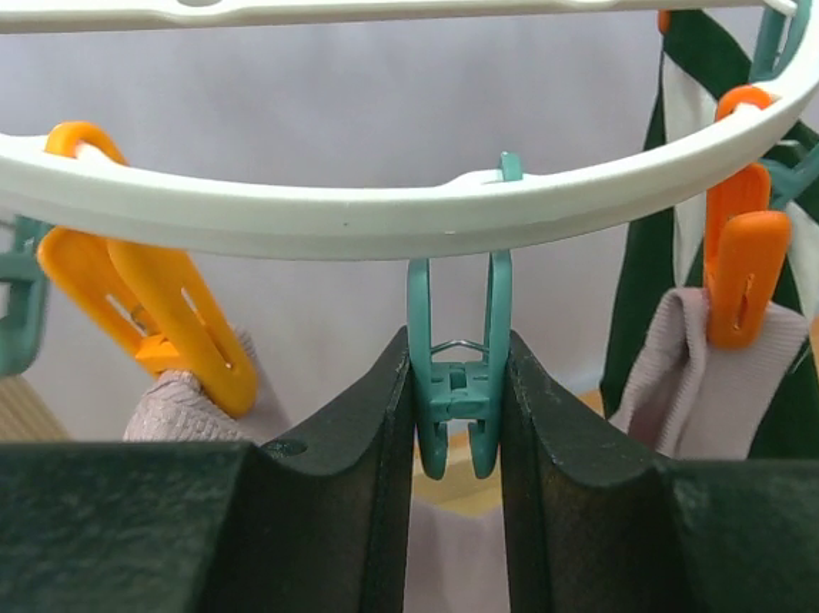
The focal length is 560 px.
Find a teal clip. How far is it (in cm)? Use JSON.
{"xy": [460, 391], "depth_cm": 12.0}
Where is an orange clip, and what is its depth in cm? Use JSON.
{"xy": [748, 235], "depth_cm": 14.4}
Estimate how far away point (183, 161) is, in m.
0.39
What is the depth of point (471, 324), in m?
0.53
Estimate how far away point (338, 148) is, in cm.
41.9
